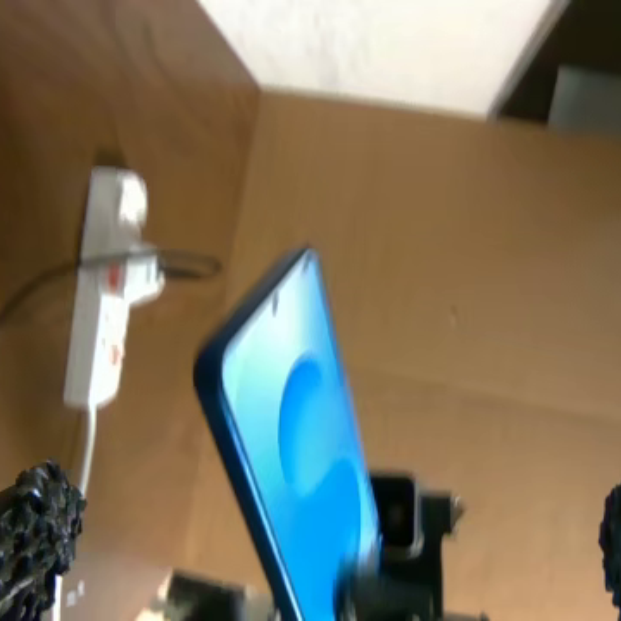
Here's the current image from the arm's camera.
With a tolerance of 0.04 m, is the gripper pointed at the phone at pixel (269, 371)? Reply YES or NO.
Answer:
YES
After a 0.081 m push forward along its pointing axis, is the end effector still shy of the phone at pixel (269, 371)? Reply YES or NO.
Answer:
NO
